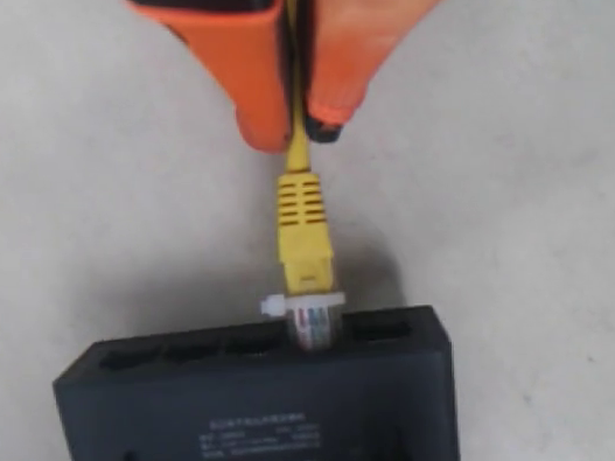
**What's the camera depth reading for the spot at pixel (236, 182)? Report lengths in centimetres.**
15.3 cm

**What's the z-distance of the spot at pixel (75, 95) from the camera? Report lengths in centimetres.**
15.6 cm

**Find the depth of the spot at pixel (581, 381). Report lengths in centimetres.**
14.7 cm

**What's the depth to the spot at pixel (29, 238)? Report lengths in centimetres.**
15.7 cm

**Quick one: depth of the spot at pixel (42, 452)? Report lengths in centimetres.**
15.6 cm

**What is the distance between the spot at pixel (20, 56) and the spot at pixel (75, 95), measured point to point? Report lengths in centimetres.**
1.8 cm

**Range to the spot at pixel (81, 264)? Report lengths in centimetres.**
15.6 cm

